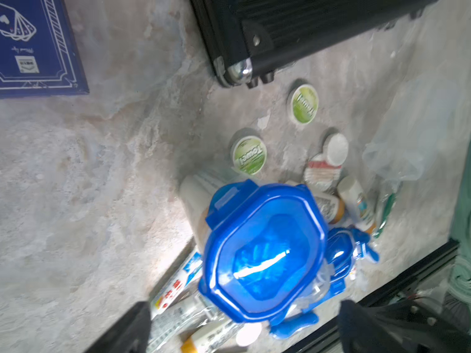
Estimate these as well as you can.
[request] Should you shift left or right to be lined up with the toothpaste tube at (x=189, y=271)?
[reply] Left.
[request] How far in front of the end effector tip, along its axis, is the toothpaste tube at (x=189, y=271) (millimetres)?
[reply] 126 millimetres.
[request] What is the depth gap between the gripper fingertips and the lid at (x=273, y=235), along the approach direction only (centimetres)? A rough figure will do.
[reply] 4 centimetres.
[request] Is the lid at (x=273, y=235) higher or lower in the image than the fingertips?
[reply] Higher.
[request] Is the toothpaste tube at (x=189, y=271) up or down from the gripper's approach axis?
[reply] Down.
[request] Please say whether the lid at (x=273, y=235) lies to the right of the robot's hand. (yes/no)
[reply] Yes.
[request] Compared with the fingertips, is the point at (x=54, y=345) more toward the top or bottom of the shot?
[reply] Bottom.
